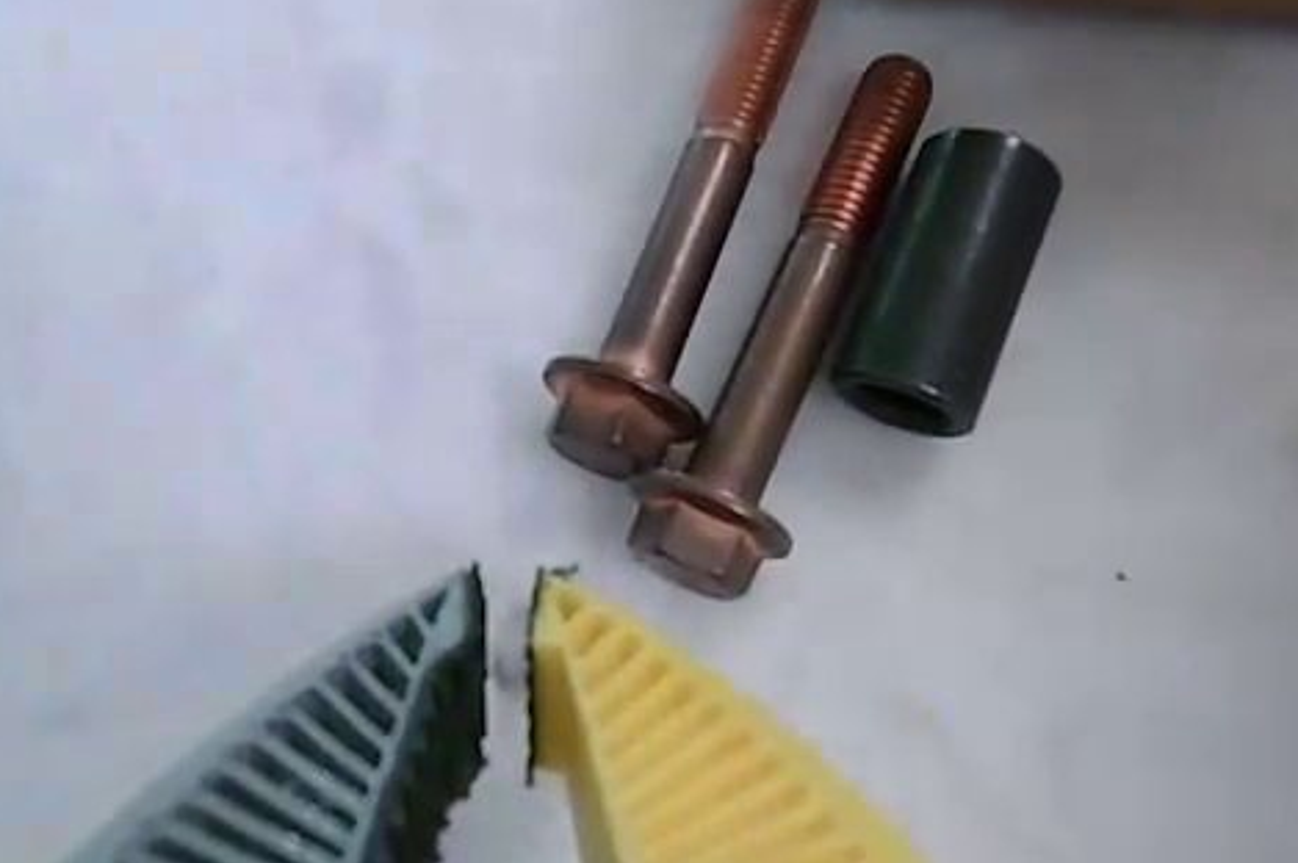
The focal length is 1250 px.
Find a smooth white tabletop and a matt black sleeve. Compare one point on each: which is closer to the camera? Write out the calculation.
Smooth white tabletop: pixel (89, 134), depth ≈ 19.3 cm
Matt black sleeve: pixel (945, 280), depth ≈ 14.5 cm
Comparison: 14.5 < 19.3
Closer: matt black sleeve
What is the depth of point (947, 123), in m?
0.17
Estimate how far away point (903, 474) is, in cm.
15.6
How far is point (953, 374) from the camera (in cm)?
14.2
